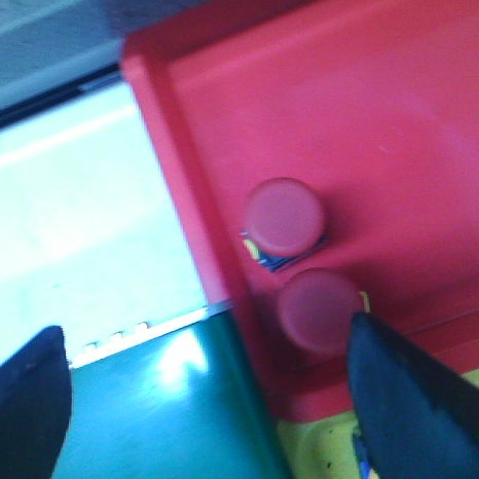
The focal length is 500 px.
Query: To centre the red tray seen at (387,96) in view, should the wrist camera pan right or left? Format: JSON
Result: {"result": "right"}
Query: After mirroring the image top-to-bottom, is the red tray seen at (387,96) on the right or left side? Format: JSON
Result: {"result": "right"}
